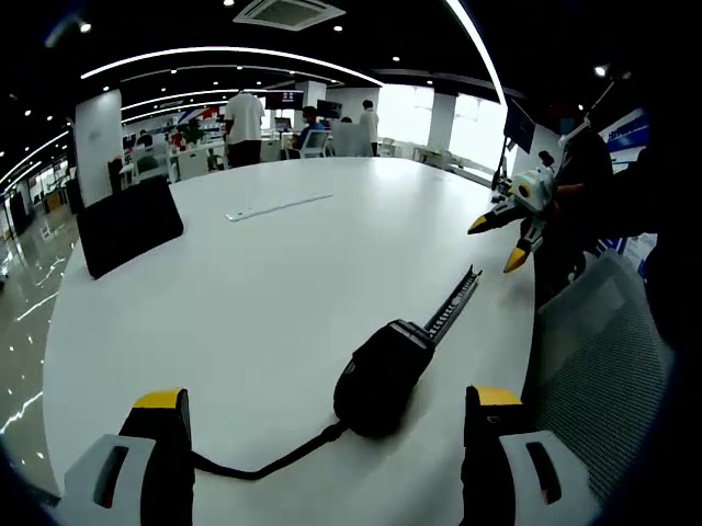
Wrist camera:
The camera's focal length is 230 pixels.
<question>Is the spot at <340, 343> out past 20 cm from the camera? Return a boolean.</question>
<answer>True</answer>
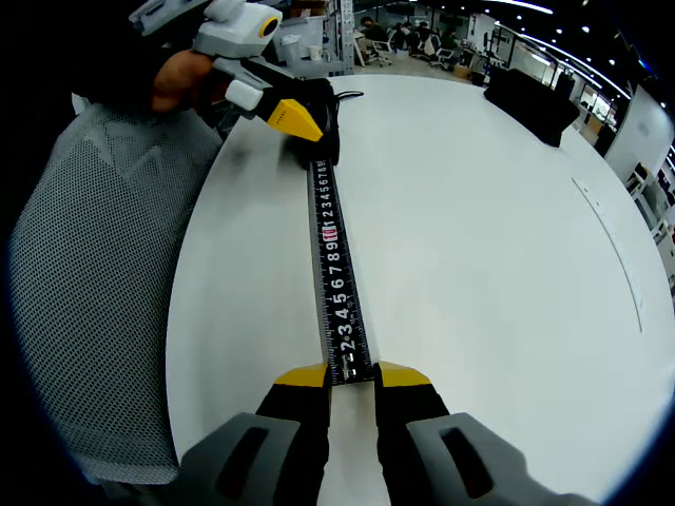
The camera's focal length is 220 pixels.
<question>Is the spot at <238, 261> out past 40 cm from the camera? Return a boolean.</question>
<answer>False</answer>
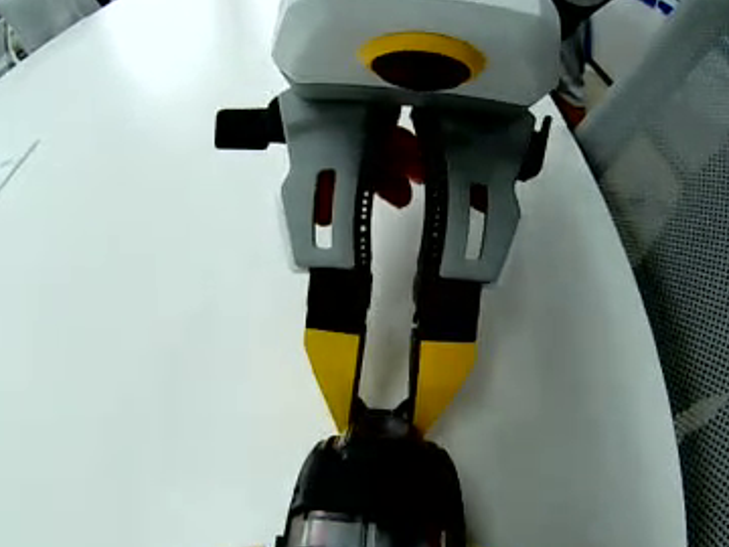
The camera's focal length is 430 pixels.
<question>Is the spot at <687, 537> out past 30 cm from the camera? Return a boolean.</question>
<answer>False</answer>
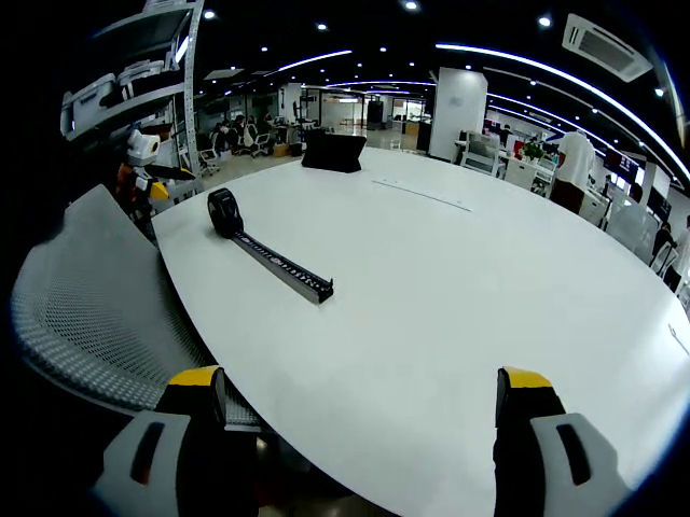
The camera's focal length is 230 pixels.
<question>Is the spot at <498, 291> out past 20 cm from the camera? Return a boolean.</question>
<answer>True</answer>
